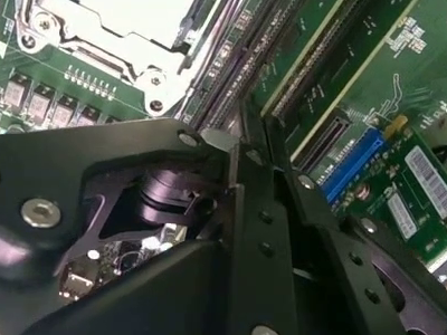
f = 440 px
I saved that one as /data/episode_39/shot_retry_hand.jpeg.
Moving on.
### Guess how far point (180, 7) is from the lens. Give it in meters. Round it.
0.16m

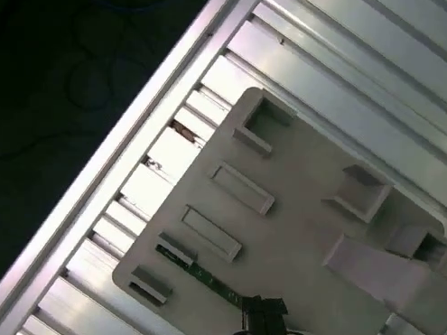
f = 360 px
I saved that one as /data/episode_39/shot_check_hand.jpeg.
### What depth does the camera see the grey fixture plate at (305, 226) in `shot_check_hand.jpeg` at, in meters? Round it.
0.30m

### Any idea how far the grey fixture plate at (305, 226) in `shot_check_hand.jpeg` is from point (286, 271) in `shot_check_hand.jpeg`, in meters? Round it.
0.04m

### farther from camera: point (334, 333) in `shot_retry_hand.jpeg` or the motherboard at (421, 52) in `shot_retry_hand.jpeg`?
the motherboard at (421, 52) in `shot_retry_hand.jpeg`

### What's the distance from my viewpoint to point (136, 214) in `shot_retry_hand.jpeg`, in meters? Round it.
0.12m

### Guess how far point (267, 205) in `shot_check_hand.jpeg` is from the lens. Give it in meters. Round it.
0.29m

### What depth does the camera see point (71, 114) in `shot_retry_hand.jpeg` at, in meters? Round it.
0.18m

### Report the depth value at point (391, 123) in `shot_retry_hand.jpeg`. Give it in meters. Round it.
0.19m

